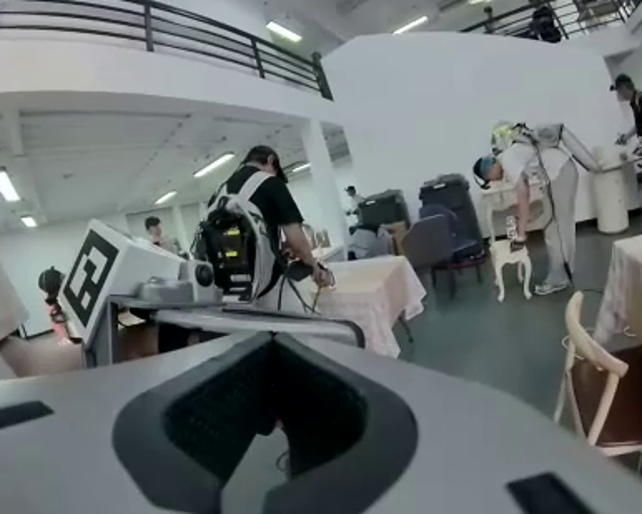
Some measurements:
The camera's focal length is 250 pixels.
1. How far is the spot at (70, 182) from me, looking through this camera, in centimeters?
245.7 cm
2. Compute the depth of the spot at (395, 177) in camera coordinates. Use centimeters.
359.5 cm
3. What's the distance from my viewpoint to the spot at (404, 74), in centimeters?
303.7 cm
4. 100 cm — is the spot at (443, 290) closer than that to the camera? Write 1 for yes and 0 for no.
0
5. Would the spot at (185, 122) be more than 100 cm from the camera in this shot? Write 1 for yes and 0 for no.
1
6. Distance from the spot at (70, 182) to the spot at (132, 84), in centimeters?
252.8 cm
